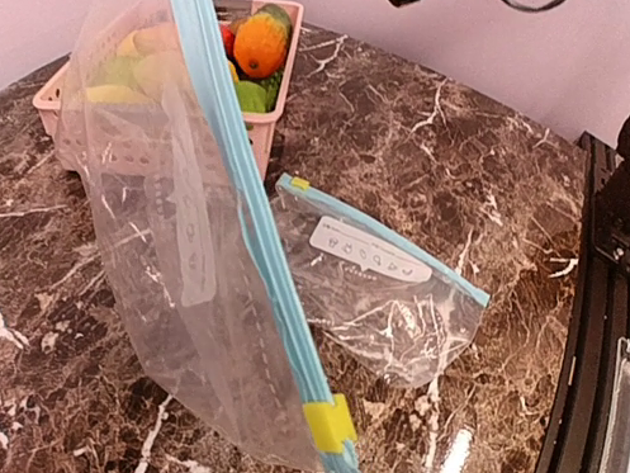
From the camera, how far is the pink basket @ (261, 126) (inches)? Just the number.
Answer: 12.0
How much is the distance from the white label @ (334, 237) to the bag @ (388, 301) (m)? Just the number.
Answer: 0.063
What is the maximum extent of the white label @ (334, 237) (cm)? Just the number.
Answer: 8.6
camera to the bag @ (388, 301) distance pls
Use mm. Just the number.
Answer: 318
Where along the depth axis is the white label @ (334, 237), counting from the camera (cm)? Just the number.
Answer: 30.7
